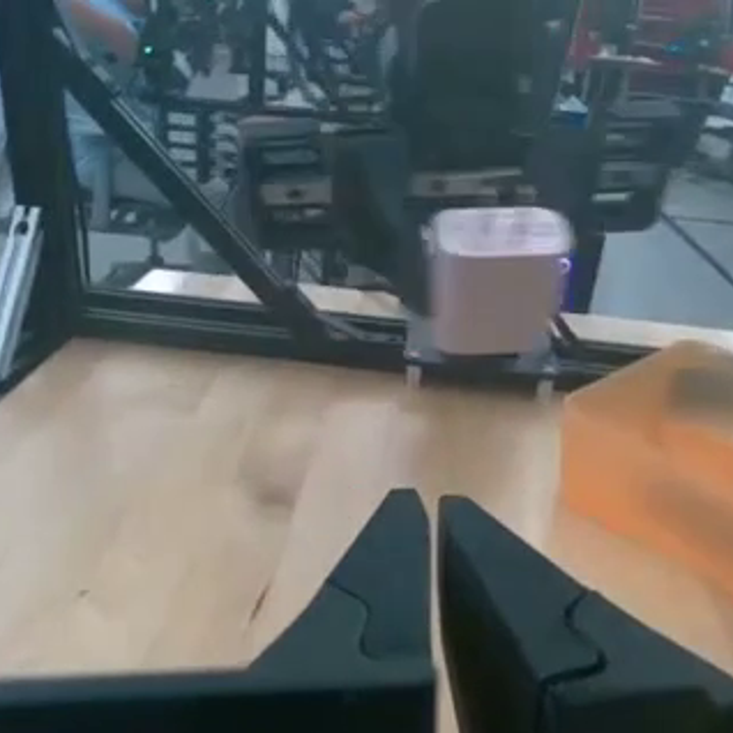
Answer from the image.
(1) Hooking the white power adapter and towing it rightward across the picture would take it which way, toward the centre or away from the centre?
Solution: away from the centre
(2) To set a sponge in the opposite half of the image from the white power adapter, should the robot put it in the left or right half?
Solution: left
